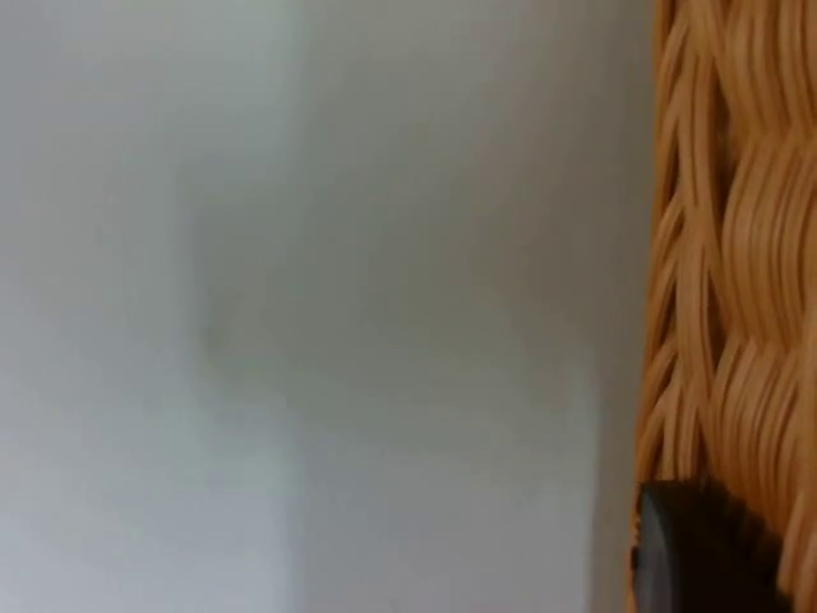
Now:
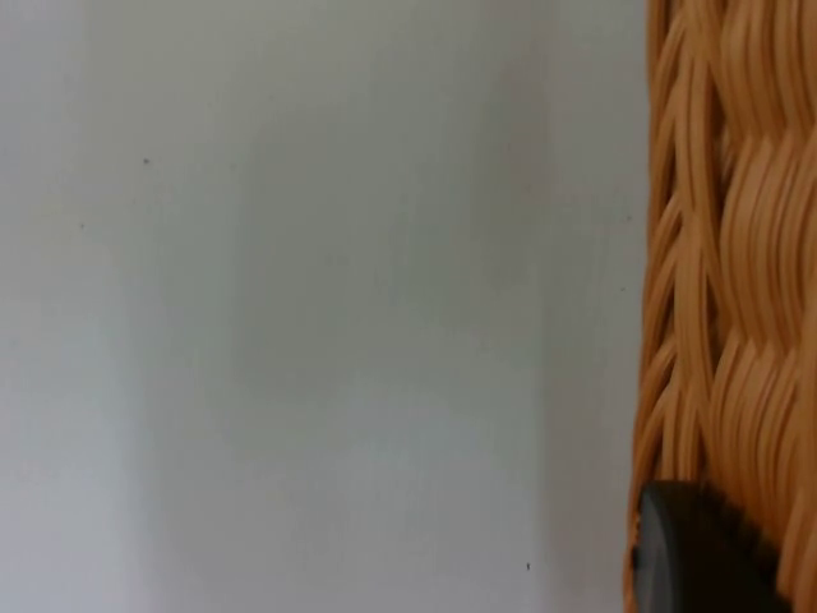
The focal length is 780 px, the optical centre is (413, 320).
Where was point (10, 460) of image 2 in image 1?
out of view
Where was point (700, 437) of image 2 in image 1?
moved
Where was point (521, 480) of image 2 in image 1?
out of view
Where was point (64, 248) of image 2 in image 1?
out of view
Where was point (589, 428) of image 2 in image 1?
out of view
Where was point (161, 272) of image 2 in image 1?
out of view
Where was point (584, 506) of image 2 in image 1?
out of view
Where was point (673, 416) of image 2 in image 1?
moved
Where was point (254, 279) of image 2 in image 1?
out of view
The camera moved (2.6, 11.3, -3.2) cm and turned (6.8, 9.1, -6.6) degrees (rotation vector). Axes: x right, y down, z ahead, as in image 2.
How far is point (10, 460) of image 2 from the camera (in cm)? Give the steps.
Match in image 1: out of view, so can't triangulate
Depth: about 18.0 cm
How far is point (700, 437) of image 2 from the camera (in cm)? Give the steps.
Match in image 1: it moved, so can't triangulate
Depth: about 13.6 cm
